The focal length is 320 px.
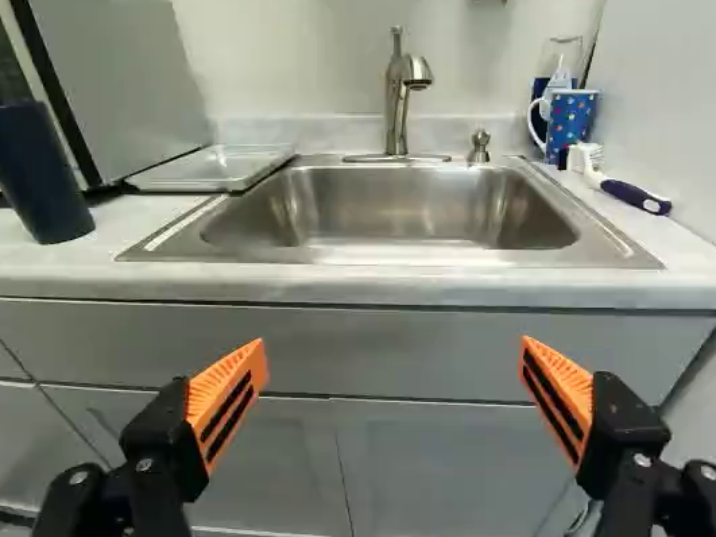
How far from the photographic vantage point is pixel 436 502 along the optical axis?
600mm

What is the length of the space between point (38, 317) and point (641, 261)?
728 millimetres

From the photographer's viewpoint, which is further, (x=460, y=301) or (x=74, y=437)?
(x=74, y=437)

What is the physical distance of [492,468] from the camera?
1.710 ft

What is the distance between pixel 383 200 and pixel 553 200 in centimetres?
37.9

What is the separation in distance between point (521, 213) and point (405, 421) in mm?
444

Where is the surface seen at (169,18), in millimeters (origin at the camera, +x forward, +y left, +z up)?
(718, 395, 527)

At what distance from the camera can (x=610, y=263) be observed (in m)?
0.33

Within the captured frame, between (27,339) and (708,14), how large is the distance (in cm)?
98.7

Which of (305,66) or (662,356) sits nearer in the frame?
(662,356)

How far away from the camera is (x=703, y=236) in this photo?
1.177 feet

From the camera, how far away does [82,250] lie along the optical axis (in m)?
0.44

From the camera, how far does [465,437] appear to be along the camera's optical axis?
0.47 metres

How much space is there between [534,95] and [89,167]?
871 millimetres

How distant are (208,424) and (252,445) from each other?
49.0cm

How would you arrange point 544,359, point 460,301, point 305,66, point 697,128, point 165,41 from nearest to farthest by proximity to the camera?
point 544,359
point 460,301
point 697,128
point 165,41
point 305,66

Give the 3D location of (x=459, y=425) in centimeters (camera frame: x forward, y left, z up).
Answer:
(45.2, -14.7, -22.9)

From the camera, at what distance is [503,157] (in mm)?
764

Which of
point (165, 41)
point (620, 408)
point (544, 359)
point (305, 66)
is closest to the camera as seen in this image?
point (620, 408)

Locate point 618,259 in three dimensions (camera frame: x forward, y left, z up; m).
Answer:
(0.333, -0.291, 0.010)

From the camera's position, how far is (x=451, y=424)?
45.2 centimetres

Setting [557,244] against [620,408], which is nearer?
[620,408]

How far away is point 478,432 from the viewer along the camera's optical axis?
0.46 m
